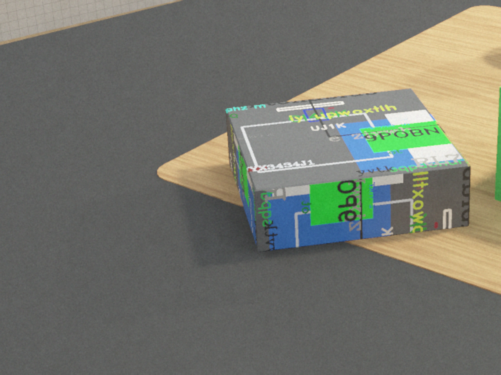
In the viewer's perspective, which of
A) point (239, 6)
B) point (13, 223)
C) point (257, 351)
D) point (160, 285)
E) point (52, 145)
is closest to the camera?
point (257, 351)

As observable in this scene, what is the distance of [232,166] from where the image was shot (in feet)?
2.556

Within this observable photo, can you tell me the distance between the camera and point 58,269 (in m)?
0.687

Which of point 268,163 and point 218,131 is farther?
point 218,131

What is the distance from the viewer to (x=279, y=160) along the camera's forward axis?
0.706m

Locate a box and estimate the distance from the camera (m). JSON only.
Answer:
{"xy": [345, 169], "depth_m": 0.689}

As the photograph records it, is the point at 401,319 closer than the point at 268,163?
Yes

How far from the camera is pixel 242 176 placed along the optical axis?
729 mm

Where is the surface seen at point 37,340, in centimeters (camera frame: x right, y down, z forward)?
(-11.2, 8.0, 62.1)

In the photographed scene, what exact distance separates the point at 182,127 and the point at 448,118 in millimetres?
193

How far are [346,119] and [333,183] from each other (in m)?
0.090

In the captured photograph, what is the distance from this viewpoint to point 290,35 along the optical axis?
103.6 cm

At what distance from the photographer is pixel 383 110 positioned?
0.766 m

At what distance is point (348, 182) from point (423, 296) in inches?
3.26

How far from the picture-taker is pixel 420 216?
2.285 ft

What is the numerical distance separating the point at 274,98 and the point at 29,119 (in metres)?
0.187

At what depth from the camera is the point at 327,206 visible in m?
0.684

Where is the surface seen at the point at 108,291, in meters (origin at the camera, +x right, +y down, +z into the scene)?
(-0.080, 0.058, 0.662)
